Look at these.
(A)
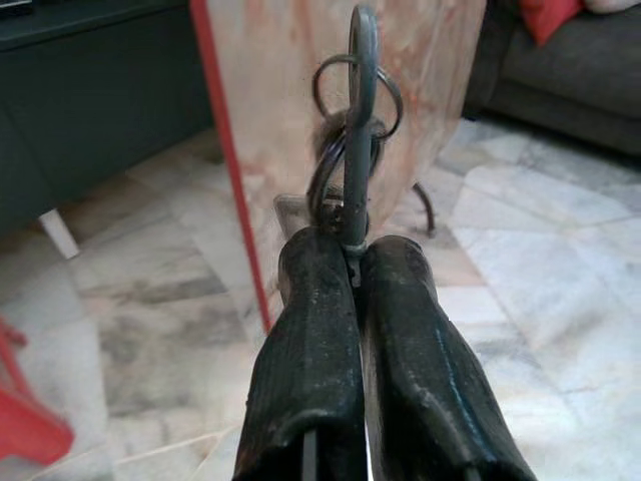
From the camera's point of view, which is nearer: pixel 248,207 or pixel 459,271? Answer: pixel 248,207
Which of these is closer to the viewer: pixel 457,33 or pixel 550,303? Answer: pixel 457,33
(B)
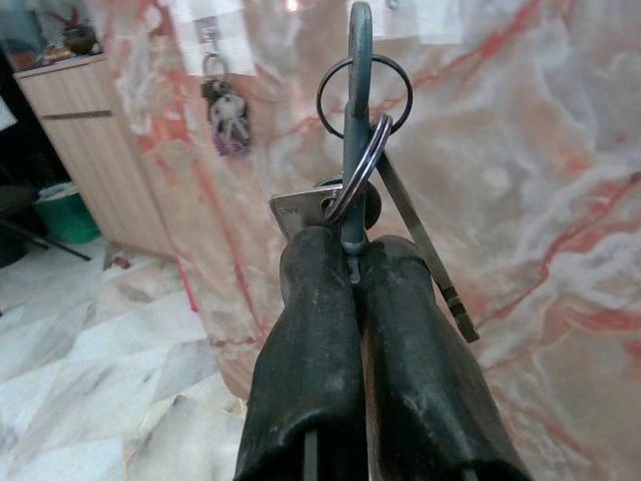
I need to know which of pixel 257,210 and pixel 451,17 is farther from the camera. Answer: pixel 257,210
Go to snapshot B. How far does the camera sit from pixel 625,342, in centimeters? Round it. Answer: 38 cm
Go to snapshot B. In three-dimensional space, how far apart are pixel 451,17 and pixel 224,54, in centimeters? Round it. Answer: 25 cm
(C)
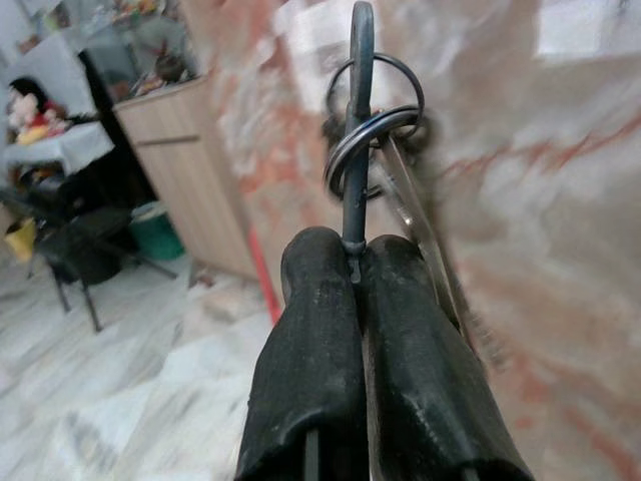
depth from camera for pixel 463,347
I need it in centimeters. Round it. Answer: 7 cm
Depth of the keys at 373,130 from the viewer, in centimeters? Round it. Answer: 9 cm
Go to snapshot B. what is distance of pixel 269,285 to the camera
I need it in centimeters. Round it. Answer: 61 cm
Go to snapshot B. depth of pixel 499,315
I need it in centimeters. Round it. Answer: 44 cm
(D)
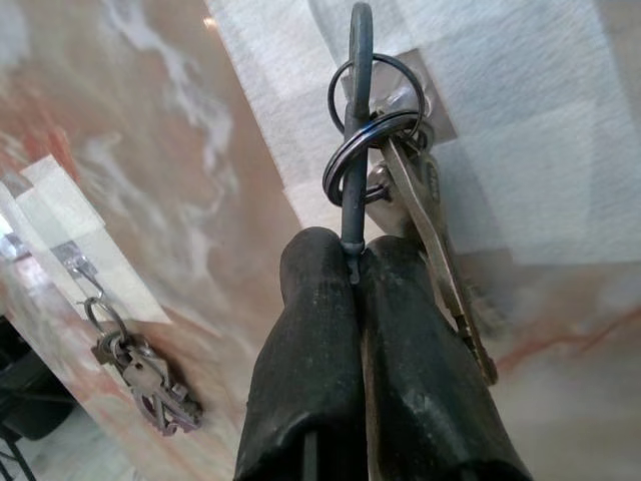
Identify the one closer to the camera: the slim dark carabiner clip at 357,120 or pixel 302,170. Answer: the slim dark carabiner clip at 357,120
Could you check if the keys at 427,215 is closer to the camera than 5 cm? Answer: no
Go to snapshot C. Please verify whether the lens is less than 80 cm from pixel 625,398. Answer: yes
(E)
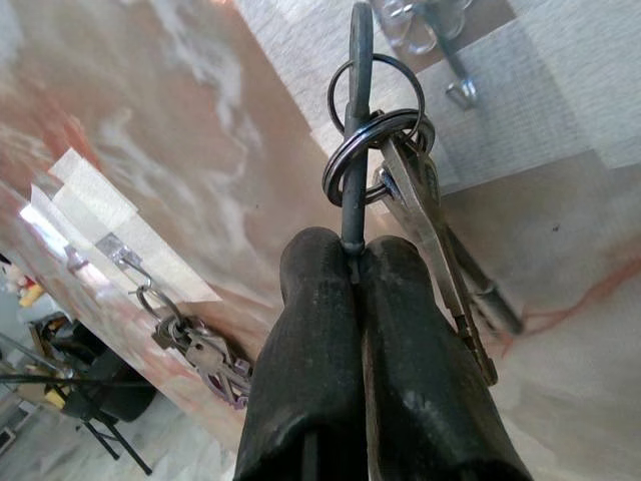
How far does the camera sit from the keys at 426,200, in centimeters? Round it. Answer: 10 cm
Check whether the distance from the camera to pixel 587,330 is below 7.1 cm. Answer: no
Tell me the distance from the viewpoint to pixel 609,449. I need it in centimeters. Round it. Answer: 15 cm
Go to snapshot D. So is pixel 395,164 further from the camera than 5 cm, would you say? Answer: yes
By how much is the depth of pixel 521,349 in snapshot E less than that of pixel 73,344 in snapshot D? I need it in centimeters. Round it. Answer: 14 cm
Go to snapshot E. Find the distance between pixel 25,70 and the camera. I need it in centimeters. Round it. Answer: 17 cm
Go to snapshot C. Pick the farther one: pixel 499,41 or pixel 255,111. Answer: pixel 255,111
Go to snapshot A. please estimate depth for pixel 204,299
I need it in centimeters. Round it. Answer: 98 cm
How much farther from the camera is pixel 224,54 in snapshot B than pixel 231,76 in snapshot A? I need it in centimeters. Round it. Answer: 9 cm
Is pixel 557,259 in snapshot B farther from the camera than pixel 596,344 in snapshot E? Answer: yes
